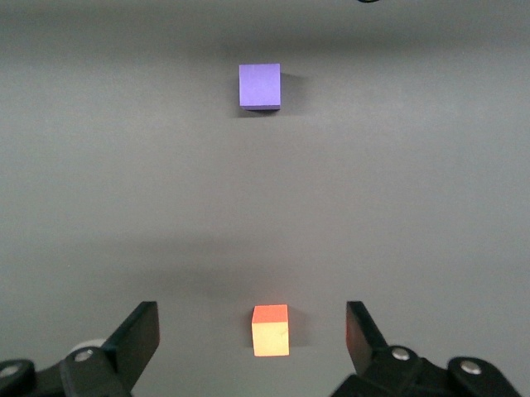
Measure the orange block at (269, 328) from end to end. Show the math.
True size ≈ 8.4 cm
Opposite edges: (269, 305), (271, 355)
Apparent size = √((271 - 269)² + (355 - 305)²) = 50 px
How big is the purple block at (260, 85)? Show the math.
True size ≈ 6.5 cm
Opposite edges: (260, 64), (260, 109)
Apparent size = 109 - 64 = 45 px
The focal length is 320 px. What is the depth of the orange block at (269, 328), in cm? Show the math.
Depth = focal length × true size / apparent size = 320 × 8.4 / 50 = 53.8 cm
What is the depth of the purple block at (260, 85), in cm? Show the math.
Depth = focal length × true size / apparent size = 320 × 6.5 / 45 = 46.2 cm
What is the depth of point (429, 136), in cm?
53.3
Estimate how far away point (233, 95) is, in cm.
53.8
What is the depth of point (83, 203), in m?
0.582
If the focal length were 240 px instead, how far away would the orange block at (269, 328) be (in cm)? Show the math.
Depth = focal length × true size / apparent size = 240 × 8.4 / 50 = 40.3 cm
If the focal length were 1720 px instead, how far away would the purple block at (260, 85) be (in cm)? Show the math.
Depth = focal length × true size / apparent size = 1720 × 6.5 / 45 = 248.4 cm
